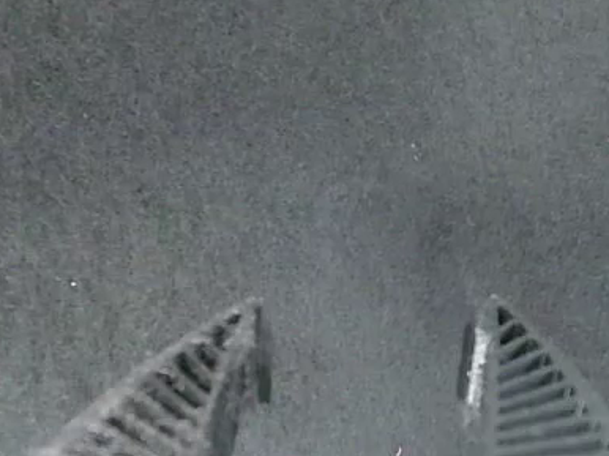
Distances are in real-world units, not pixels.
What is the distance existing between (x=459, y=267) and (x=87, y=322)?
0.321ft

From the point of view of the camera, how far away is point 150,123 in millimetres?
192

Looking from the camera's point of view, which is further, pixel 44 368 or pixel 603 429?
pixel 44 368

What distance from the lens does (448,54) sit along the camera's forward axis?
0.19m

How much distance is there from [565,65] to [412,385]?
0.312 ft

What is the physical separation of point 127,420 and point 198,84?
0.12m

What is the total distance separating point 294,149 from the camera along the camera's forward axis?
191mm

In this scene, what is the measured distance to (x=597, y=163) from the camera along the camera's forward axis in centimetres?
19.0

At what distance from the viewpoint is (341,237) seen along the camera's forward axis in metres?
0.19

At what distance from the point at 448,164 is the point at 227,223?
61mm

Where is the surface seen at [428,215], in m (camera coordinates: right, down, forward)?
(0.033, -0.003, 0.189)

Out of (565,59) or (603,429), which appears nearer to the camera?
(603,429)

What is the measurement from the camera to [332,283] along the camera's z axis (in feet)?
0.61

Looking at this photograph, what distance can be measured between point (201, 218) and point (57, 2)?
72 millimetres

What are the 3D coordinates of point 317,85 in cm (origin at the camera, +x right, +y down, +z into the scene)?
(0.4, -3.8, 19.3)

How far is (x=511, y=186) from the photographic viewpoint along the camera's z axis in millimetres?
190

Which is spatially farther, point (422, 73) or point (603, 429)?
point (422, 73)

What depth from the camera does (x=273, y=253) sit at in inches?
7.40

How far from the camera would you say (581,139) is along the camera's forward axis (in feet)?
0.63

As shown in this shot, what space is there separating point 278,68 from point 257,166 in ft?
0.09

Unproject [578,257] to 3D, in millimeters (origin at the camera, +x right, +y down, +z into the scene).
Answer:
(72, 8, 188)
